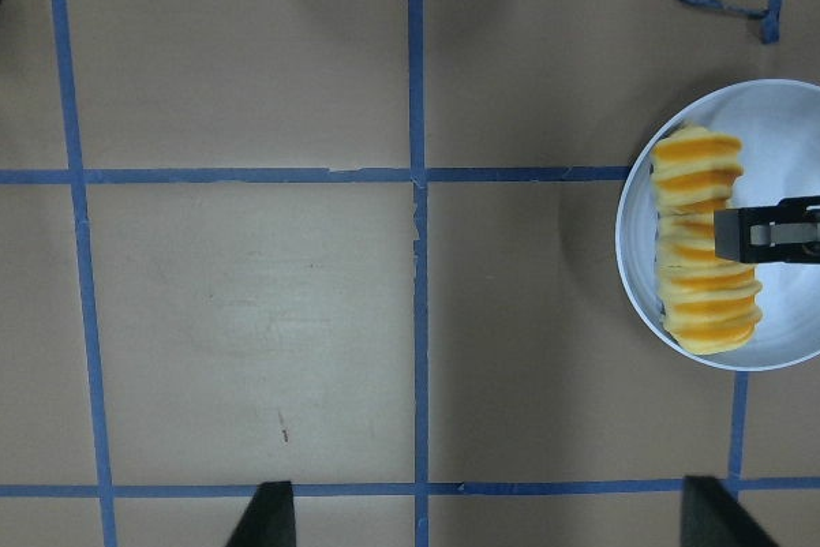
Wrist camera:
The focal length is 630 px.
**Question:** Relative to the gripper's current aim, how far over and up or down is the bread at <708, 292> in inches? No need to be exact. Return JSON. Count right and up as positive.
**Answer:** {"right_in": 7, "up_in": 0}

**Question:** If I'm looking through this camera, how far away is the bread at <708, 292> in inches? No need to be exact. Return JSON.
**Answer:** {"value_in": 16}

